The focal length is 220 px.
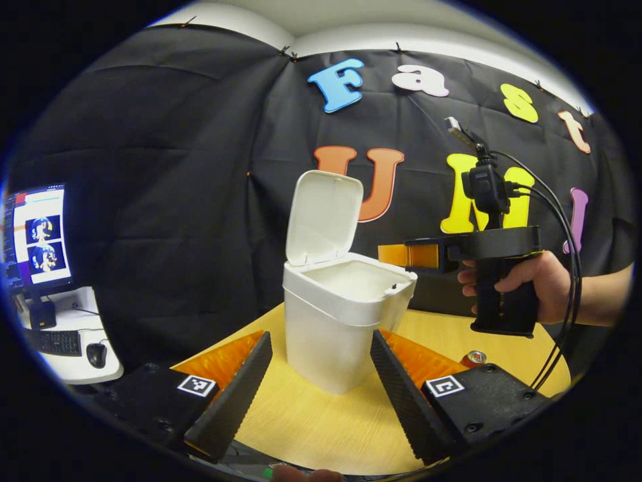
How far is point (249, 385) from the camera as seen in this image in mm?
84

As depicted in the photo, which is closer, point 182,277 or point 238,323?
point 182,277

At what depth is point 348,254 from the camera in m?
0.469

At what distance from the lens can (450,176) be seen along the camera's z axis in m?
0.550

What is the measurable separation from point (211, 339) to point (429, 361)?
93.1 centimetres

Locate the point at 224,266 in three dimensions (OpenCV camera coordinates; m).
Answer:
(-0.372, 0.110, 0.758)

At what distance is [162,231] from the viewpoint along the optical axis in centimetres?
57.4

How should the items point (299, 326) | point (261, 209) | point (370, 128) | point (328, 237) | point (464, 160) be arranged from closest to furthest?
1. point (299, 326)
2. point (328, 237)
3. point (464, 160)
4. point (370, 128)
5. point (261, 209)

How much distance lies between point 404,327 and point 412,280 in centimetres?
37.6

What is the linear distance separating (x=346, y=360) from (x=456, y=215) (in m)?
0.551

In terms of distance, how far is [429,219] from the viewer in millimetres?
599

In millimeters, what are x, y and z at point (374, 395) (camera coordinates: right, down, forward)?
(105, 355, 315)

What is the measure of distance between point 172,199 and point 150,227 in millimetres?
132

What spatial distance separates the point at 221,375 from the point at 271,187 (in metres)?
0.746

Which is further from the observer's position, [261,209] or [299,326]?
[261,209]

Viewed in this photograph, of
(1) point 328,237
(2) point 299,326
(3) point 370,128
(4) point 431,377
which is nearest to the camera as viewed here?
(4) point 431,377

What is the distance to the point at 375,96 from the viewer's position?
0.604 metres

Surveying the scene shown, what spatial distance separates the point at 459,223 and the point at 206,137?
895mm

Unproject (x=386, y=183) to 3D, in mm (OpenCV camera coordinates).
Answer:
(209, -209, 639)

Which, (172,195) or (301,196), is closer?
(301,196)

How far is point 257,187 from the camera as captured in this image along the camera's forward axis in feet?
2.509

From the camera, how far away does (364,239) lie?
0.690 metres

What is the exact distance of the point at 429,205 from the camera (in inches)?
23.33
